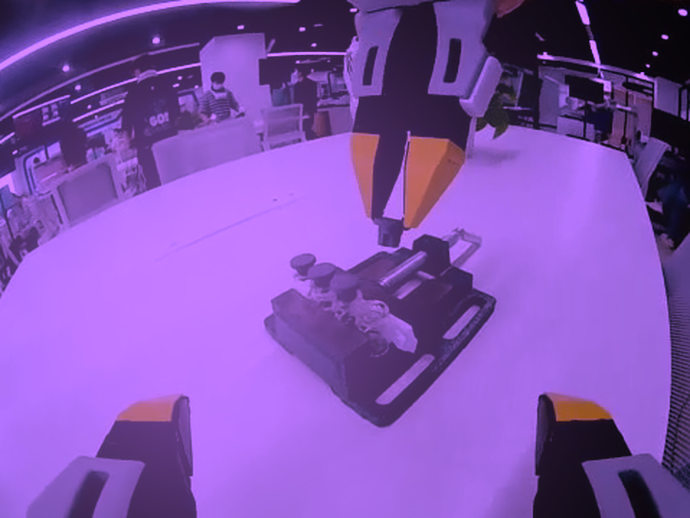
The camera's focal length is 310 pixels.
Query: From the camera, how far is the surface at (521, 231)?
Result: The range from the camera to the surface at (521, 231) is 14.0 inches.
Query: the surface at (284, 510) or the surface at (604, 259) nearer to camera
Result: Of the surface at (284, 510) and the surface at (604, 259), the camera is closer to the surface at (284, 510).
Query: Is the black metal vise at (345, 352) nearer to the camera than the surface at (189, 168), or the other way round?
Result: The surface at (189, 168) and the black metal vise at (345, 352) differ in depth, and the closer of them is the black metal vise at (345, 352).
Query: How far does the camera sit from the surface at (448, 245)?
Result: Seen from the camera, the surface at (448, 245) lies at a depth of 10.0 inches.
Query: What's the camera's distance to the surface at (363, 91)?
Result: The surface at (363, 91) is at a depth of 6.0 inches.
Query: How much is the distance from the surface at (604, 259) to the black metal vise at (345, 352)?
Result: The Euclidean distance from the surface at (604, 259) to the black metal vise at (345, 352) measures 13.7 inches.
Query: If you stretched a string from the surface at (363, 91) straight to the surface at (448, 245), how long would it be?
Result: The surface at (363, 91) and the surface at (448, 245) sit about 6.1 inches from each other.
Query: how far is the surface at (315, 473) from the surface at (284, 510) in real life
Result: Straight-line distance, the surface at (284, 510) to the surface at (315, 473): 1.1 inches.
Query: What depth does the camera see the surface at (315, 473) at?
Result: From the viewpoint of this photo, the surface at (315, 473) is 5.3 inches away.
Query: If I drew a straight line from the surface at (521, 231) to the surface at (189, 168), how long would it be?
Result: The distance separating the surface at (521, 231) and the surface at (189, 168) is roughly 43.7 inches.
